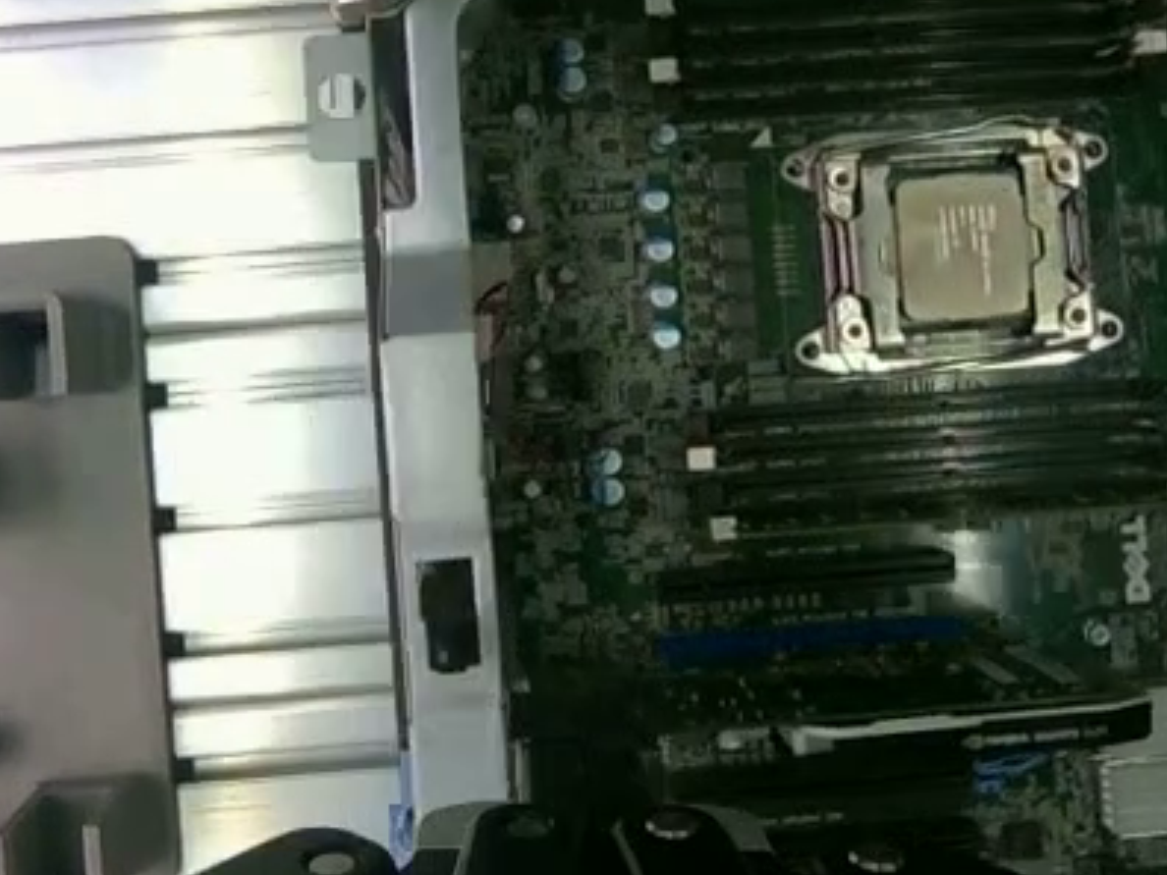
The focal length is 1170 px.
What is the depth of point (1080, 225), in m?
0.36
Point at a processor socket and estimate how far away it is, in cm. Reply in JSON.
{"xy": [956, 234], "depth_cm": 35.3}
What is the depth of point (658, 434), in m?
0.36
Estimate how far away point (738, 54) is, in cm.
35.9
